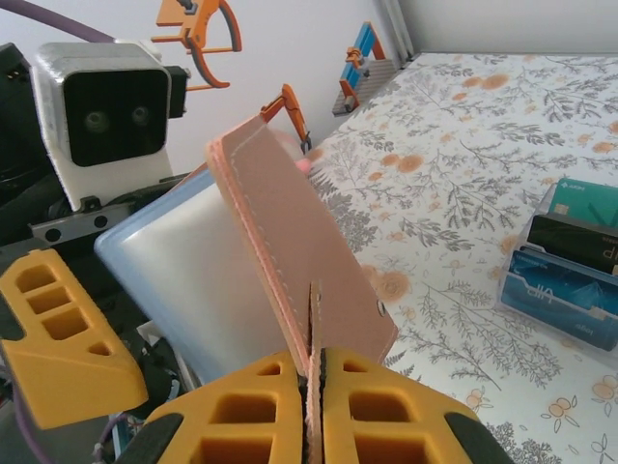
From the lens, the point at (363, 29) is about 80.8 centimeters away.
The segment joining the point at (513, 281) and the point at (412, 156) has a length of 29.4 centimeters.
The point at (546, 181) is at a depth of 44.0 centimeters.
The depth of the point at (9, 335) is 11.3 centimeters.
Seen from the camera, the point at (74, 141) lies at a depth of 14.7 centimeters.
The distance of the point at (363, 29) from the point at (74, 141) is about 79.7 centimeters.
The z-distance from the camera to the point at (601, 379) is 29.6 centimeters.
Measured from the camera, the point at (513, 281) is 34.8 centimeters away.
